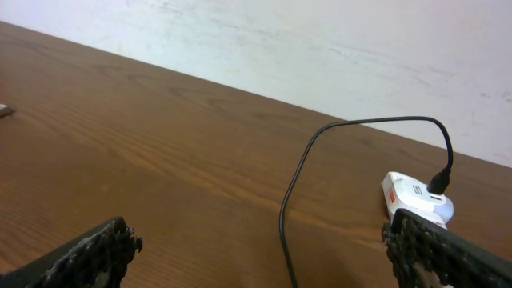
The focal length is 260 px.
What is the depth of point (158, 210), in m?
0.299
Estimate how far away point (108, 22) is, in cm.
64.0
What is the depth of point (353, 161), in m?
0.446
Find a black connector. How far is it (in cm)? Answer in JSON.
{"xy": [440, 182], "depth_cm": 31.4}
